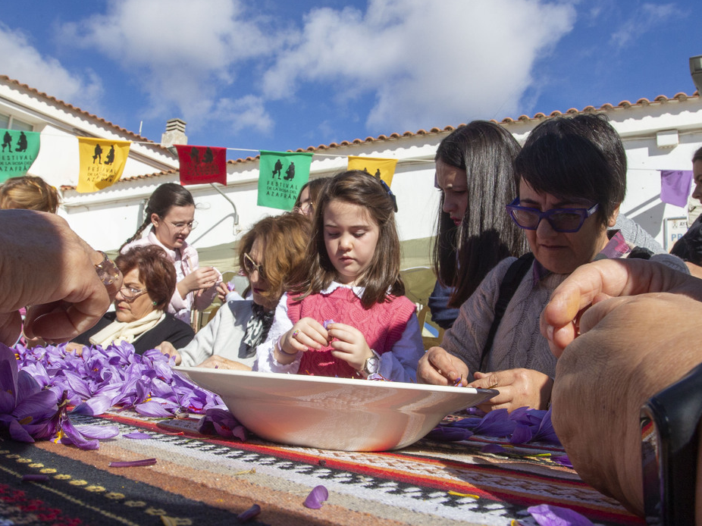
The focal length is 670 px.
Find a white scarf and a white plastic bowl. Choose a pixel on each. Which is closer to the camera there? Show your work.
White scarf: pixel (126, 330), depth ≈ 183.1 cm
White plastic bowl: pixel (334, 408), depth ≈ 69.5 cm
Depths: 69.5 < 183.1
Answer: white plastic bowl
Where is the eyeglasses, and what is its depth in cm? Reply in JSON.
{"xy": [550, 215], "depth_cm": 101.4}
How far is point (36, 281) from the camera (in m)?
0.63
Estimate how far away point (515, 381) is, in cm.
93.8
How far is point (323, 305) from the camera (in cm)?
140.4
